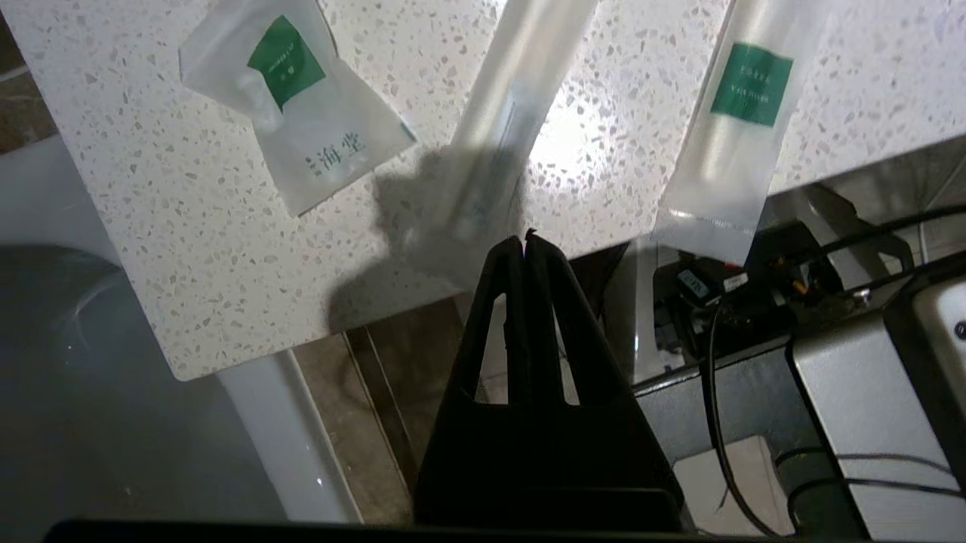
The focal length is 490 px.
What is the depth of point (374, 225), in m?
0.235
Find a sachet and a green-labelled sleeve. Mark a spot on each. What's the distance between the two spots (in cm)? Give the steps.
Sachet: at (303, 114), depth: about 20.0 cm
Green-labelled sleeve: at (729, 128), depth: about 20.5 cm
Difference in the image plane: about 17.7 cm
Depth difference = 20.5 - 20.0 = 0.5 cm
Total distance = sqrt(difference in the image plane^2 + depth difference^2) = sqrt(17.7^2 + 0.5^2) = 17.7 cm
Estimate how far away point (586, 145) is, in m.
0.221
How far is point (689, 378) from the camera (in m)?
0.286
